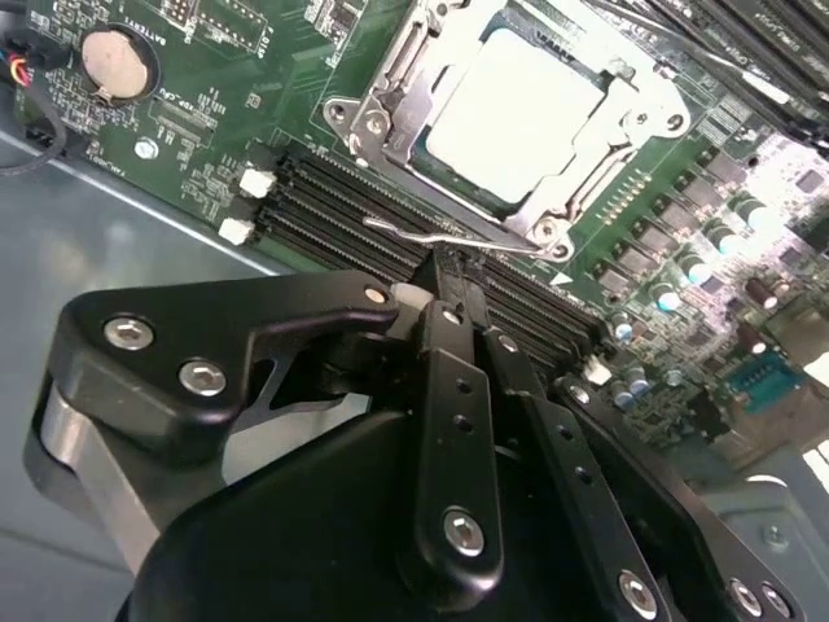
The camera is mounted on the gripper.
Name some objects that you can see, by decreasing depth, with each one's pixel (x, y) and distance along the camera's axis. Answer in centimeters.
cylindrical capacitor: [623, 398]; 22.2 cm
cylindrical capacitor: [674, 377]; 22.2 cm
cylindrical capacitor: [637, 381]; 21.7 cm
cylindrical capacitor: [750, 338]; 20.1 cm
cylindrical capacitor: [622, 327]; 20.1 cm
cylindrical capacitor: [755, 288]; 19.2 cm
cylindrical capacitor: [666, 298]; 19.2 cm
green motherboard: [667, 253]; 19.0 cm
cylindrical capacitor: [696, 270]; 18.4 cm
cylindrical capacitor: [727, 241]; 17.8 cm
cylindrical capacitor: [762, 218]; 17.2 cm
black cable: [39, 99]; 15.5 cm

